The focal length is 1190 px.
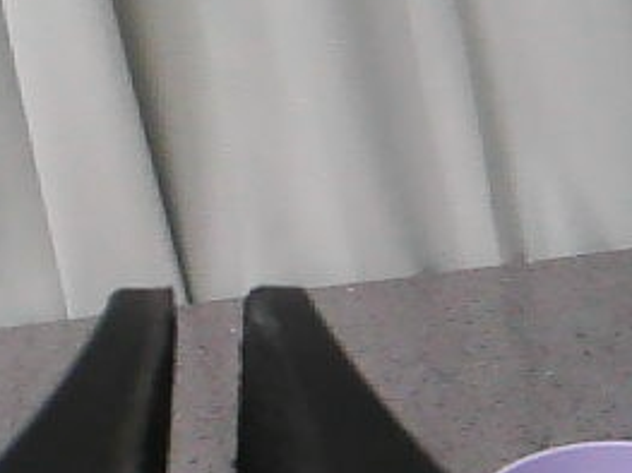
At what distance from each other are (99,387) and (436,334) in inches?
27.32

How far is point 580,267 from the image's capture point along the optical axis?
2.762 ft

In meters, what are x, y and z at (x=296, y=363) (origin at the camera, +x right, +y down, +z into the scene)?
(-0.002, 0.011, 0.103)

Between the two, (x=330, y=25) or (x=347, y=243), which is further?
(x=347, y=243)

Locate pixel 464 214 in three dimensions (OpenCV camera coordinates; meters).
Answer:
(0.106, -0.016, 0.867)

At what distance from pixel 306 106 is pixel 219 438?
0.828ft

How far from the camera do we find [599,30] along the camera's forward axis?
0.805m

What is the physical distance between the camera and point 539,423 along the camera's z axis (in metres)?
0.684

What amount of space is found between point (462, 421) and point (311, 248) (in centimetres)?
26.7

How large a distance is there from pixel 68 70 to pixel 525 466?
0.456m

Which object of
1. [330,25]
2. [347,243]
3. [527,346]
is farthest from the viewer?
[347,243]

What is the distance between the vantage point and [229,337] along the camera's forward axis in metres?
0.817

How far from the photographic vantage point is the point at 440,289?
84.9 centimetres

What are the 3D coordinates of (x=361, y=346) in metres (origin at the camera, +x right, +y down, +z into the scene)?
(0.027, 0.065, 0.727)

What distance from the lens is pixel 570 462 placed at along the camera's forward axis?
0.558 meters

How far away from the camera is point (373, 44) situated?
82.3cm

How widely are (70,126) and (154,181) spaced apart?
73 mm

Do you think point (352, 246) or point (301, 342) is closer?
point (301, 342)

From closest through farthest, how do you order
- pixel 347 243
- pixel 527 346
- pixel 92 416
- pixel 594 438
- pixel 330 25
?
pixel 92 416 → pixel 594 438 → pixel 527 346 → pixel 330 25 → pixel 347 243

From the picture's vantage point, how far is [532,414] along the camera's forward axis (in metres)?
0.692

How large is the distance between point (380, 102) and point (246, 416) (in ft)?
2.437

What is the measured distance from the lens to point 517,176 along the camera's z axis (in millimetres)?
863
